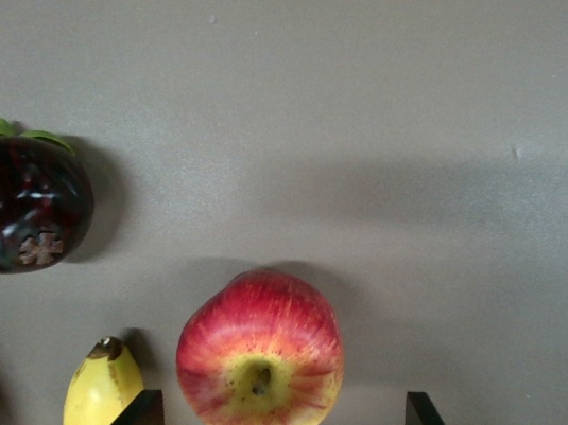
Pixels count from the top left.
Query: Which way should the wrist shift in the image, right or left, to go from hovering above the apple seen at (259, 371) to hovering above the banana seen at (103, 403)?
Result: Left.
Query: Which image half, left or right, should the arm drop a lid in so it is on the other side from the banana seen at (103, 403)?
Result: Right.
